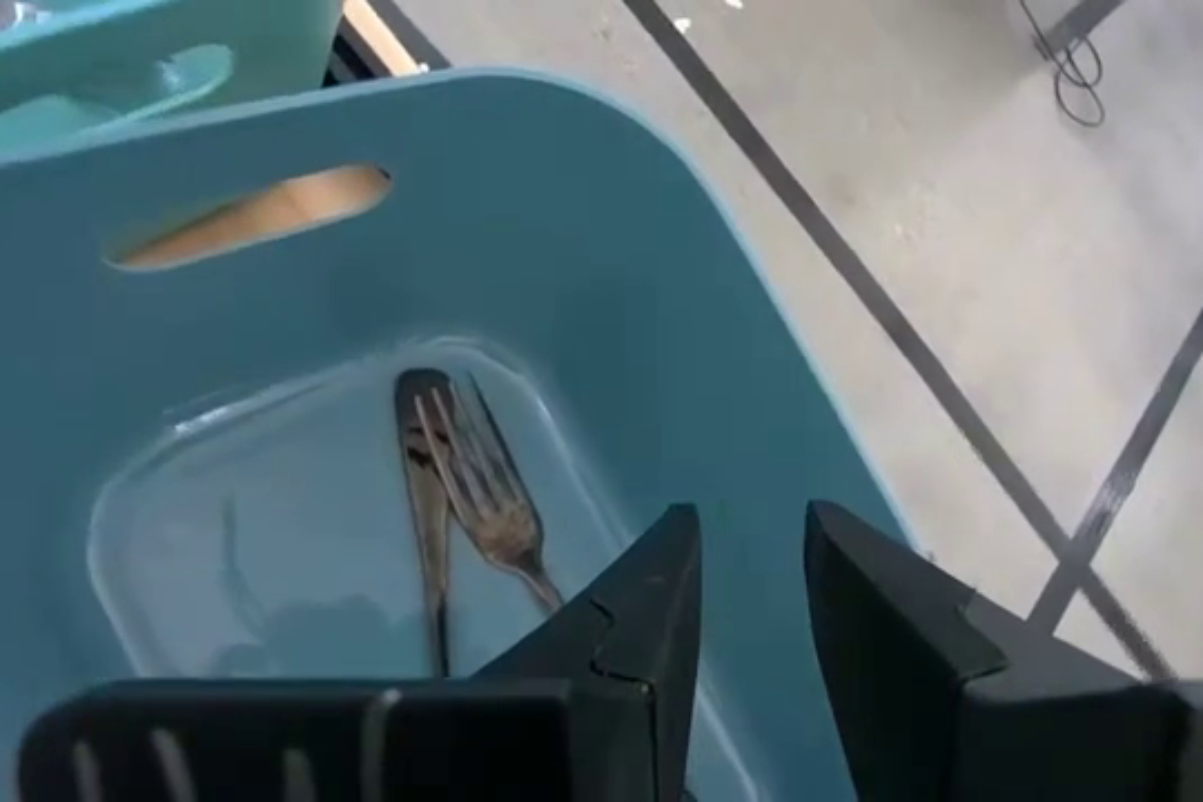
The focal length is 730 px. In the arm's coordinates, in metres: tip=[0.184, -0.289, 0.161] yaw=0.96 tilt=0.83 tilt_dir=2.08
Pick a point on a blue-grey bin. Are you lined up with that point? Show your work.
Blue-grey bin: pixel (199, 544)
Spot straight below the gripper: (516, 614)
Error right in the picture ≈ -0.095 m
Error up in the picture ≈ 0.015 m
Picture right, in the arm's axes = (cos(yaw), sin(yaw)) = (cos(0.96), sin(0.96)) = (0.574, 0.819)
Picture up, in the arm's axes = (-sin(yaw), cos(yaw)) = (-0.819, 0.574)
Move = error right · picture right + error up · picture up = -0.095 · (0.574, 0.819) + 0.015 · (-0.819, 0.574) = (-0.067, -0.069) m
Goal = tip + move = (0.184, -0.289) + (-0.067, -0.069) = (0.117, -0.358) m
Length of the move = √((-0.067)² + (-0.069)²) = 0.096 m
Lined up (within 0.02 m)? 0.096 ≥ 0.02, so no
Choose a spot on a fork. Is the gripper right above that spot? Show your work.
Fork: pixel (486, 491)
Spot straight below the gripper: (516, 614)
Error right in the picture ≈ -0.015 m
Error up in the picture ≈ 0.040 m
Picture right, in the arm's axes = (cos(yaw), sin(yaw)) = (cos(0.96), sin(0.96)) = (0.574, 0.819)
Picture up, in the arm's axes = (-sin(yaw), cos(yaw)) = (-0.819, 0.574)
Move = error right · picture right + error up · picture up = -0.015 · (0.574, 0.819) + 0.040 · (-0.819, 0.574) = (-0.041, 0.011) m
Goal = tip + move = (0.184, -0.289) + (-0.041, 0.011) = (0.143, -0.278) m
Length of the move = √((-0.041)² + 0.011²) = 0.042 m
Lined up (within 0.02 m)? 0.042 ≥ 0.02, so no
